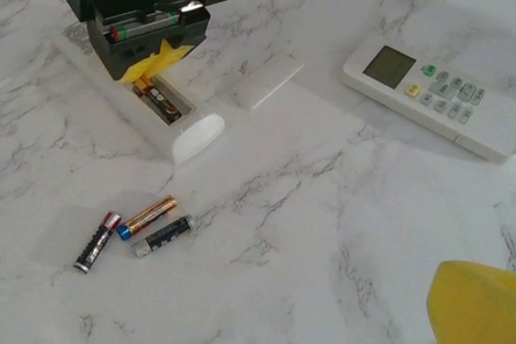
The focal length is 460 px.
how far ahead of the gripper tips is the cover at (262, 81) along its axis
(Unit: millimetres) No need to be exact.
269

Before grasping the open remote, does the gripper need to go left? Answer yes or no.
Yes

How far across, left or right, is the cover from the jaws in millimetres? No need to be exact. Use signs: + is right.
46

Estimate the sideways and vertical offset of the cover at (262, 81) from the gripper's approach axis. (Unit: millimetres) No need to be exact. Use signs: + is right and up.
46, -65

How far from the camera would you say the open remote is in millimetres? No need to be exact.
318

